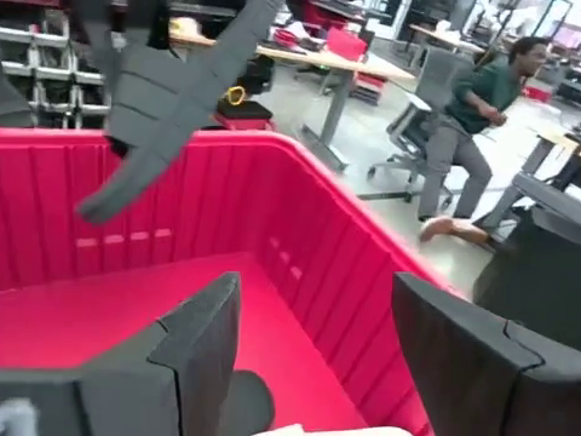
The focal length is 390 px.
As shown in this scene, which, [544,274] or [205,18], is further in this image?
[544,274]

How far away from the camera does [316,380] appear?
47.4 cm

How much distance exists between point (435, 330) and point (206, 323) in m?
0.047

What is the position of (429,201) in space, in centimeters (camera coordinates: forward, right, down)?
(255.6, 88.8, -10.5)

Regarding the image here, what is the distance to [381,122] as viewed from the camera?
4.010 meters

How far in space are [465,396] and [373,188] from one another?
278.8cm

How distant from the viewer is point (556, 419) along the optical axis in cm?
5.3

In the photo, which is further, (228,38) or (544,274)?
(544,274)

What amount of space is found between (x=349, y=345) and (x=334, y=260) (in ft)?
0.327

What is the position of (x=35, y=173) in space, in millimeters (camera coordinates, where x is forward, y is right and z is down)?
(385, -257, -45)

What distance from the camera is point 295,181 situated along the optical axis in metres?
0.504

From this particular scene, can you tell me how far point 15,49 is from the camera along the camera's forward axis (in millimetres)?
1696

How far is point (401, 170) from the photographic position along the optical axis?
3.181 meters

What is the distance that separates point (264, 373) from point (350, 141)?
121.78 inches

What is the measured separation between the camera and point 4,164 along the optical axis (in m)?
0.364

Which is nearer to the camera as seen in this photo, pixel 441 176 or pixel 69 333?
pixel 69 333

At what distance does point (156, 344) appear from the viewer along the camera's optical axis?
64 mm

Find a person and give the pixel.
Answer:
(470, 135)
